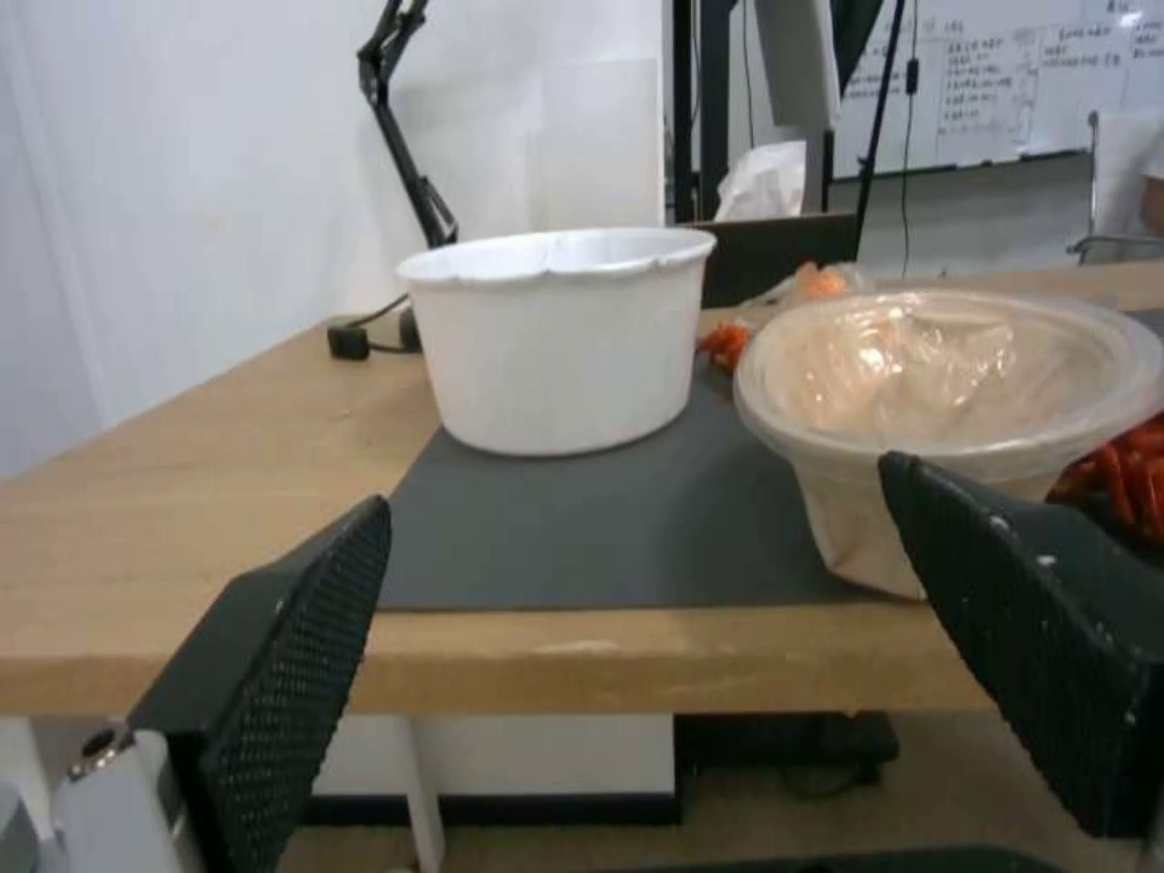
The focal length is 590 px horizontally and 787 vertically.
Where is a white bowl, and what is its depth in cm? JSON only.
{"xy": [559, 335], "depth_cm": 34.7}
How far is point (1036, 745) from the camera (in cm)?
8.0
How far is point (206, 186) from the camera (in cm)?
84.6
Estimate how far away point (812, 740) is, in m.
1.162
